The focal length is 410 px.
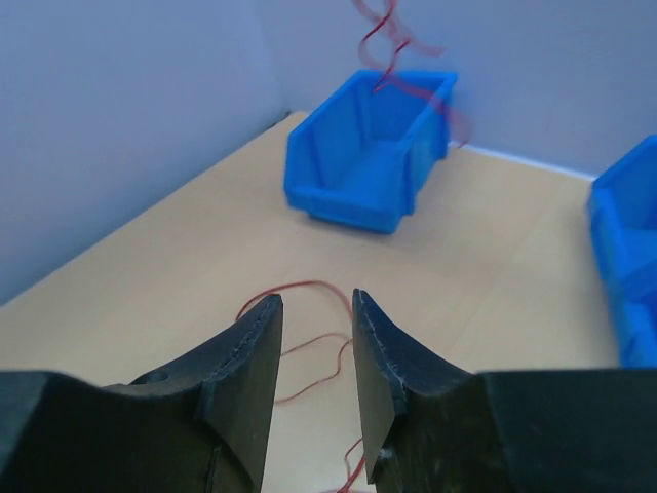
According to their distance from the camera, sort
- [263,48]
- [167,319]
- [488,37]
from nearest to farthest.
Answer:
[167,319] < [488,37] < [263,48]

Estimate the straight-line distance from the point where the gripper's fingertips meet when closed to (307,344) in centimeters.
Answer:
26.9

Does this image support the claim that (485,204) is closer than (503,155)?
Yes

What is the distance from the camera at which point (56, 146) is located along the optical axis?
555mm

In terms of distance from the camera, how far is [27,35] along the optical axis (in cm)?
49.2

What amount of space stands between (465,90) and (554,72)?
11.9cm

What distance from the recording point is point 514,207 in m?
0.495

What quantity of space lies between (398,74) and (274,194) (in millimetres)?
249

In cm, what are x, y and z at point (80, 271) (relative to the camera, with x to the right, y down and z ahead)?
(-34.7, 3.1, 55.9)

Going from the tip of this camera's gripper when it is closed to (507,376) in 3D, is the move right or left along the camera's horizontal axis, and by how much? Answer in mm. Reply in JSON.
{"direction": "right", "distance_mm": 20}

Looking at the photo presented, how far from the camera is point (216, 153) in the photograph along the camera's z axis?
0.759 metres

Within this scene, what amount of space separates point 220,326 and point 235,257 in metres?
0.107

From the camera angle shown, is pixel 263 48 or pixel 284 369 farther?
pixel 263 48

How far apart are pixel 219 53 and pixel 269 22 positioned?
4.38 inches

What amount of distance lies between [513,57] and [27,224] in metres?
0.684

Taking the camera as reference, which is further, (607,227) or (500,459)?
(607,227)

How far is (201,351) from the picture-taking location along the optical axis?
91 millimetres

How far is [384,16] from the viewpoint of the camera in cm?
57.6

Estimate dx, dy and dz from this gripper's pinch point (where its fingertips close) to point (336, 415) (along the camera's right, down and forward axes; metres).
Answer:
(0.010, 0.124, 0.200)

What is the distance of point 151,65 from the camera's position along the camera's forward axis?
61.6cm

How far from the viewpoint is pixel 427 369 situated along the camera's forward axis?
0.079m

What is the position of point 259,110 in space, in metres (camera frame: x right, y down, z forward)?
(-0.142, -0.277, 0.807)

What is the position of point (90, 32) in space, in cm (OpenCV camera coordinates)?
(-32.3, -29.3, 54.1)

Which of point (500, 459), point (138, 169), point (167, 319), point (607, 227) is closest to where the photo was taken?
point (500, 459)

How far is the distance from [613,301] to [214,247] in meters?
0.449

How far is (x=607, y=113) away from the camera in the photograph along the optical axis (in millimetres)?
471

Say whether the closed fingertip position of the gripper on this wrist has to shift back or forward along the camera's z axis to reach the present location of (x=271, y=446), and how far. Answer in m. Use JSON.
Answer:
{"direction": "forward", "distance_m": 0.191}
